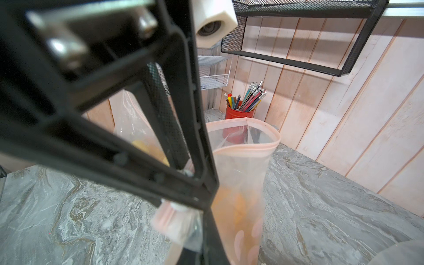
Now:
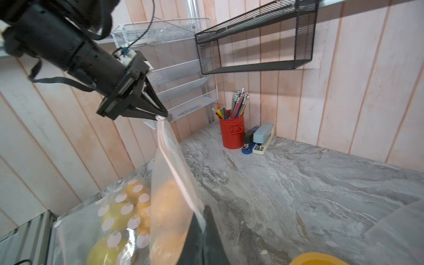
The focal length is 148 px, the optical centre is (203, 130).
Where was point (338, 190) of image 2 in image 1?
[337, 212]
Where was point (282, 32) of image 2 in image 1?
[322, 32]
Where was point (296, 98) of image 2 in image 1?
[312, 109]
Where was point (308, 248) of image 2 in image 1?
out of view
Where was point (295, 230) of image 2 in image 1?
[296, 247]
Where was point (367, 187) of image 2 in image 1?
[363, 215]
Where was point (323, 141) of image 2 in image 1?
[323, 159]
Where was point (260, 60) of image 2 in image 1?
[287, 56]
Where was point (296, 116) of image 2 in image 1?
[304, 127]
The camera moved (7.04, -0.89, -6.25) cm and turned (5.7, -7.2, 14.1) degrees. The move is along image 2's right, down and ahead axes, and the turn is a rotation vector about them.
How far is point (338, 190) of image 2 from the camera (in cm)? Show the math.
Match in image 1: (337, 212)
Lens distortion: small, but non-square pixels can throw off triangulation
Depth by eye ~ 34.5 cm
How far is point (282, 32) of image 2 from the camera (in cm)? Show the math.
Match in image 1: (322, 32)
Lens distortion: small, but non-square pixels can throw off triangulation
Depth by eye ~ 46.2 cm
